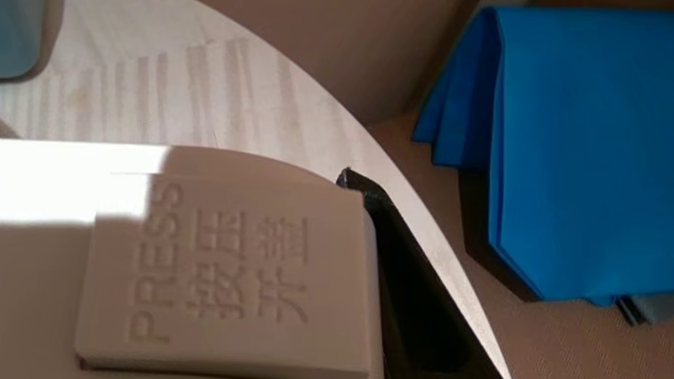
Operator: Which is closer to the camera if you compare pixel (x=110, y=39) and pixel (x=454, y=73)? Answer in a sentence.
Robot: That's pixel (x=110, y=39).
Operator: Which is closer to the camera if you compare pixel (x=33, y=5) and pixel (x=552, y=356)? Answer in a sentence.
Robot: That's pixel (x=33, y=5).
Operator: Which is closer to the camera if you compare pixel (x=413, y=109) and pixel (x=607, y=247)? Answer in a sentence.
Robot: That's pixel (x=607, y=247).
